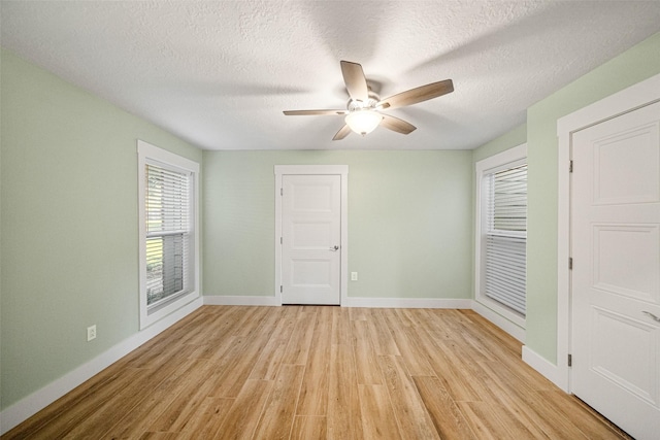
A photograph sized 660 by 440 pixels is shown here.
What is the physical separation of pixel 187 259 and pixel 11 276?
209 centimetres

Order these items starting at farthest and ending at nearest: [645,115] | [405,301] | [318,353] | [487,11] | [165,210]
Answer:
1. [405,301]
2. [165,210]
3. [318,353]
4. [645,115]
5. [487,11]

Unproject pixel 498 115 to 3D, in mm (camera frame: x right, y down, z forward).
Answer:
(1635, -1010, 2516)

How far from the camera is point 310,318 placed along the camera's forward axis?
3.33m

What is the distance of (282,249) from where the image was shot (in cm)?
385

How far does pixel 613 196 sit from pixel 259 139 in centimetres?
326

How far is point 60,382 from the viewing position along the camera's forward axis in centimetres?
184

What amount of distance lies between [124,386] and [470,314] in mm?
3798

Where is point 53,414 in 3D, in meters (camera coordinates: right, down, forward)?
(-1.79, 1.26, 1.68)

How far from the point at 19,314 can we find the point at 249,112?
7.02 ft

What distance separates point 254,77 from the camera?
5.98 ft

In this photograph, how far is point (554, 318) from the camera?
206cm

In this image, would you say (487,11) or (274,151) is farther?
(274,151)

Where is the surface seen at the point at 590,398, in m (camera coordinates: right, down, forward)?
(1.78, 1.22, 1.78)

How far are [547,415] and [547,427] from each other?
0.40ft

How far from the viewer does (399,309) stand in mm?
3717

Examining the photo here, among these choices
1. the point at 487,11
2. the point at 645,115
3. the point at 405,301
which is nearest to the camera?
the point at 487,11

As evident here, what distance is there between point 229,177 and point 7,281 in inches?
100

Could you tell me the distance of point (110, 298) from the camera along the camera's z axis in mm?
2279

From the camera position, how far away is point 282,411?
1.72m

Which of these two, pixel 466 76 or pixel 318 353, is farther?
pixel 318 353

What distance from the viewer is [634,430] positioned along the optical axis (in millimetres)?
1515

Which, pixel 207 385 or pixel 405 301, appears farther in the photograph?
pixel 405 301
